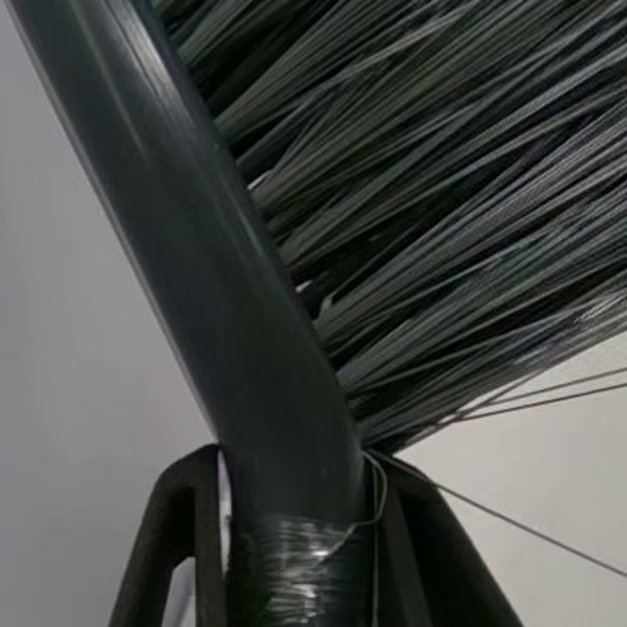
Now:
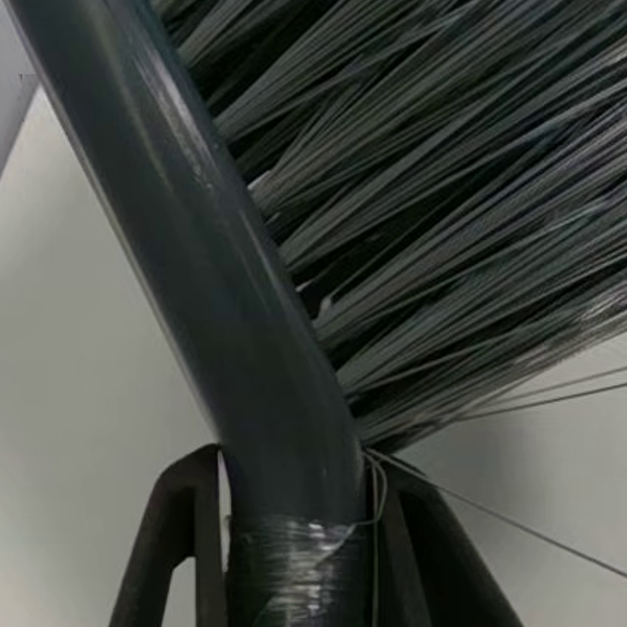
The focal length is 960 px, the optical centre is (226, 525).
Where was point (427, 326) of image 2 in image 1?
moved
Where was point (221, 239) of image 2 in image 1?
moved
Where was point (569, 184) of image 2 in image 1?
moved
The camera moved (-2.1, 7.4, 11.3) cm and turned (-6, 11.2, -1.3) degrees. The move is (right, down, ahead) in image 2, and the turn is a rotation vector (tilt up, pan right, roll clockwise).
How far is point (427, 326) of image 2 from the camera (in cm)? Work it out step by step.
Match in image 1: it moved, so can't triangulate
Depth by eye ≈ 14.5 cm
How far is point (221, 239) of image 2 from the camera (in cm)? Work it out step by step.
Match in image 1: it moved, so can't triangulate
Depth by eye ≈ 13.4 cm
